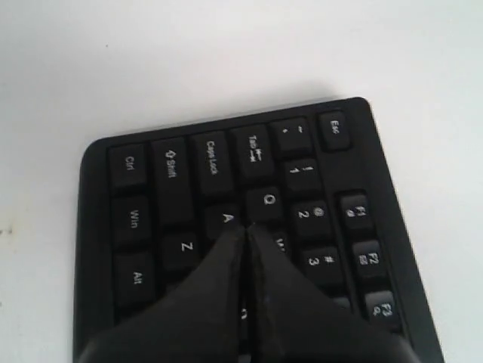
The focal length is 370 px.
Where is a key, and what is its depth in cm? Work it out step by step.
Pixel: (171, 174)
Edge pixels: (167, 140), (177, 223)
Size in pixels = √((177 − 167)² + (223 − 140)²) = 84 px
Actual size ≈ 3.9 cm
Distance from the camera = focal length × actual size ÷ size in pixels = 370 × 3.9 ÷ 84 = 17.2 cm
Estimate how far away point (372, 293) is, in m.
0.147
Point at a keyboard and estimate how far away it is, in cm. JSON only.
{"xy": [300, 170], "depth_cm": 16.3}
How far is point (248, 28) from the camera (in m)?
0.208
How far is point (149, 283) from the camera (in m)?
0.152
